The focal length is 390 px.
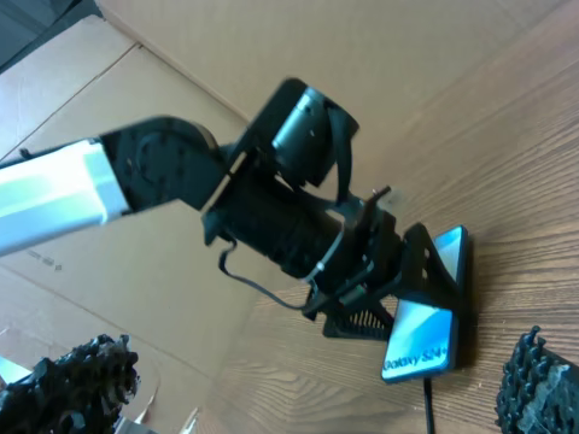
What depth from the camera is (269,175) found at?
0.293 m

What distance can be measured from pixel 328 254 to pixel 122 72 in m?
1.120

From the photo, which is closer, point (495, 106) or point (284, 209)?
point (284, 209)

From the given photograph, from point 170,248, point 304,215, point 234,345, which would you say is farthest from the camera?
point 170,248

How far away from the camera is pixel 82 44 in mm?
1188

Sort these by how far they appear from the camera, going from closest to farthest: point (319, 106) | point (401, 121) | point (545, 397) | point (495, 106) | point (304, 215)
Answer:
point (545, 397) < point (319, 106) < point (304, 215) < point (495, 106) < point (401, 121)

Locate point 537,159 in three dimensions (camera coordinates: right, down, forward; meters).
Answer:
(0.237, -0.055, 0.355)

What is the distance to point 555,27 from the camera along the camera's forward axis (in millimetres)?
461

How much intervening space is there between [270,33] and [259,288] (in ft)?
2.024

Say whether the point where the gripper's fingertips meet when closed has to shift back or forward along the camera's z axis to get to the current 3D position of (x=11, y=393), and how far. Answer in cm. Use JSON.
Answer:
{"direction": "back", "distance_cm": 2.6}

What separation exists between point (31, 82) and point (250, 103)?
0.597 m

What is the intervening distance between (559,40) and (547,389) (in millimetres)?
513

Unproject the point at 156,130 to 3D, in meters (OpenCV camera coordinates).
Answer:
(-0.085, -0.056, 0.259)

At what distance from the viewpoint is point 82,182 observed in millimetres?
266

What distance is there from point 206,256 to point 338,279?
2.686 ft

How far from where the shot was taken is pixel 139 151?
0.854 feet

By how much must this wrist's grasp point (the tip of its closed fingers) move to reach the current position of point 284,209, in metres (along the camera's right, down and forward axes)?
(-0.011, -0.040, 0.195)

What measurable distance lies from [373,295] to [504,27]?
1.633 ft

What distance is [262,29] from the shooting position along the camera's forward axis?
0.822m

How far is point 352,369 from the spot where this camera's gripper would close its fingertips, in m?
0.384

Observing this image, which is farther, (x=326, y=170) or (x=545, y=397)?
(x=326, y=170)

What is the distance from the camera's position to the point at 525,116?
1.358ft

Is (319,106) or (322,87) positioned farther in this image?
(322,87)

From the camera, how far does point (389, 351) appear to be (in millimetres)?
343

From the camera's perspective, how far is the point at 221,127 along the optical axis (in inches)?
47.18

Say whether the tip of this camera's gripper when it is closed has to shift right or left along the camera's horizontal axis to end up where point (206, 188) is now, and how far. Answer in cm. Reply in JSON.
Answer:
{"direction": "left", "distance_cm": 6.2}

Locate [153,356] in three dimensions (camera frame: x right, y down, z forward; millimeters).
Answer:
(-322, 333, 963)
